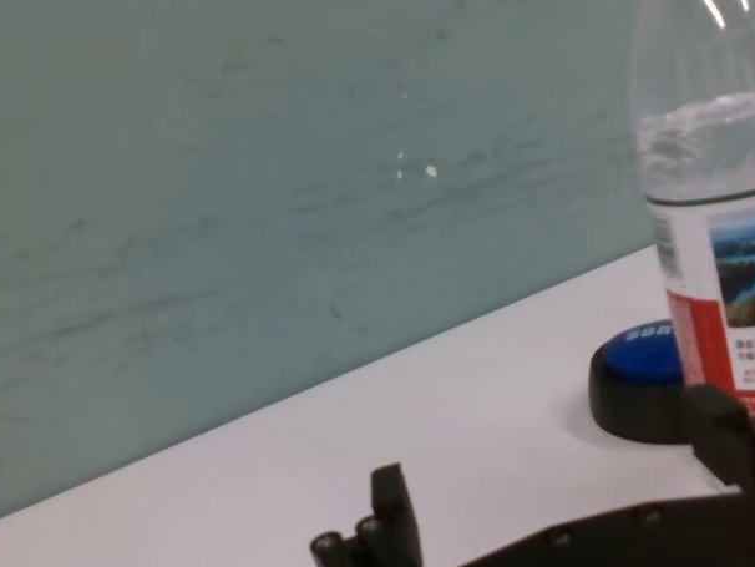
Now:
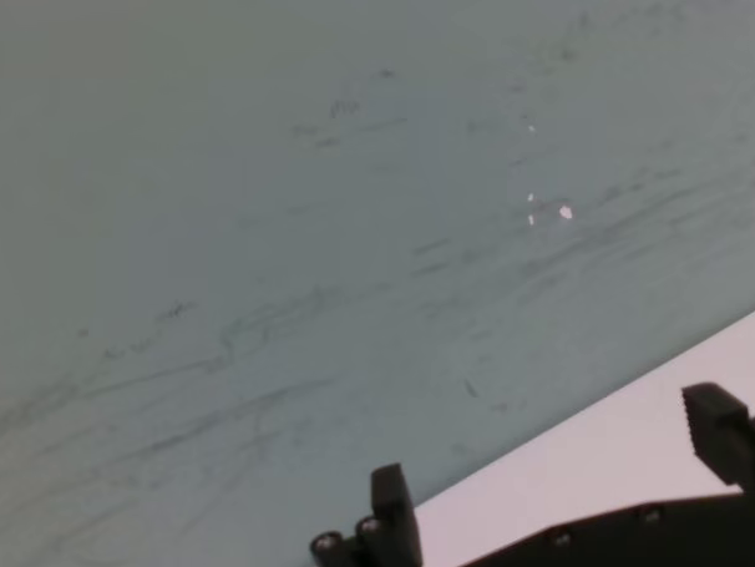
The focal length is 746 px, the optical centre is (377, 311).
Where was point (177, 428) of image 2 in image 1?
[76, 318]
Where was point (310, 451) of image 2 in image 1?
[190, 349]
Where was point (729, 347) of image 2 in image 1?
[559, 296]
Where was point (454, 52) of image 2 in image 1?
[338, 26]
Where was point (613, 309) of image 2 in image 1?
[467, 257]
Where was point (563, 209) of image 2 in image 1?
[429, 168]
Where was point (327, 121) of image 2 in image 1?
[220, 76]
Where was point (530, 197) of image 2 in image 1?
[399, 155]
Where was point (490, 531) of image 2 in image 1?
[321, 420]
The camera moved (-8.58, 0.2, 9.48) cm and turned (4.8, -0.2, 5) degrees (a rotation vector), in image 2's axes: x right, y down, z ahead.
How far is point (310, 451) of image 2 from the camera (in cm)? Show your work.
Match in image 1: (190, 349)
Lens distortion: small
Corrected for the turn = (190, 349) rotated by (-4.8, 0.2, -5) degrees = (198, 428)
Disparity in x = 198 − 310 = -112 px
Pixels from centre = 198 − 377 = -179 px
Depth = (focal length × move right − pixels from centre × move ahead) ÷ disparity = (746 × (-8.58) − (-179) × 9.48) ÷ (-112) = (-6400.68 − (-1696.92)) ÷ (-112) = -4703.76 ÷ (-112) = 42.0 cm
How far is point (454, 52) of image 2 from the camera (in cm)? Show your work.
Match in image 1: (338, 26)
Lens distortion: small
Corrected for the turn = (338, 26) rotated by (-4.8, 0.2, -5) degrees = (320, 100)
Disparity in x = 320 − 454 = -134 px
Pixels from centre = 320 − 377 = -57 px
Depth = (focal length × move right − pixels from centre × move ahead) ÷ disparity = (746 × (-8.58) − (-57) × 9.48) ÷ (-134) = (-6400.68 − (-540.36)) ÷ (-134) = -5860.32 ÷ (-134) = 43.7 cm
